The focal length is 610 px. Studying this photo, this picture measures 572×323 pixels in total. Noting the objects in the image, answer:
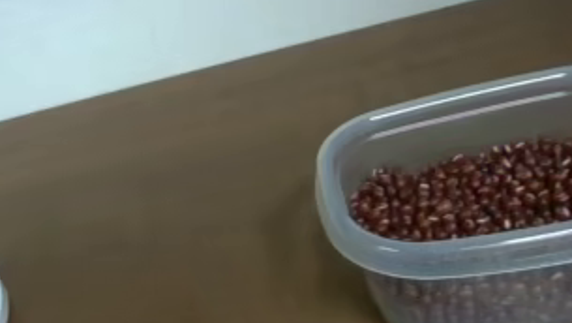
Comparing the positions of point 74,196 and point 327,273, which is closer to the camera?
point 327,273

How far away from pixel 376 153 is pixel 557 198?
85 millimetres

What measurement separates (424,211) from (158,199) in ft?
0.67

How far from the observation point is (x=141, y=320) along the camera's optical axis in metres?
0.34

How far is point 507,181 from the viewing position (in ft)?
1.06

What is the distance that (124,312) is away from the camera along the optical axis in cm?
34.8

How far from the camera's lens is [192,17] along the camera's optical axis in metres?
0.60

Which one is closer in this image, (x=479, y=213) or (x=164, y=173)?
(x=479, y=213)

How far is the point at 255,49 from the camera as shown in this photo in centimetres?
62.2

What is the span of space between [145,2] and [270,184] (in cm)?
25.8

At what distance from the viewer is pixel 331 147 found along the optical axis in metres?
0.32

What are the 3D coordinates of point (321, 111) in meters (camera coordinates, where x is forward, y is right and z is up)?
(0.503, 0.026, 0.039)

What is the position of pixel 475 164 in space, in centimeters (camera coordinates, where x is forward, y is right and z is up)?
(33.4, 9.4, -0.2)

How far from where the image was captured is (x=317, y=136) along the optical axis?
0.47m

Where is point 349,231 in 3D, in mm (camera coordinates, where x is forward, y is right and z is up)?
(263, 26, -30)

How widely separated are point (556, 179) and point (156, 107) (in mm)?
361

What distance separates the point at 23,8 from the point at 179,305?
375 mm

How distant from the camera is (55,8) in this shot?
1.882ft

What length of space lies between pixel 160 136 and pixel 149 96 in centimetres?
8.7

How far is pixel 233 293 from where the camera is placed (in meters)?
0.35

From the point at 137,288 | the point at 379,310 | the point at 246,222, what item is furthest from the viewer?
the point at 246,222

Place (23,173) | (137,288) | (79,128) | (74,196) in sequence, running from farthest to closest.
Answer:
(79,128)
(23,173)
(74,196)
(137,288)

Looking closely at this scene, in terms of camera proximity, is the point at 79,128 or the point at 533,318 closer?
the point at 533,318
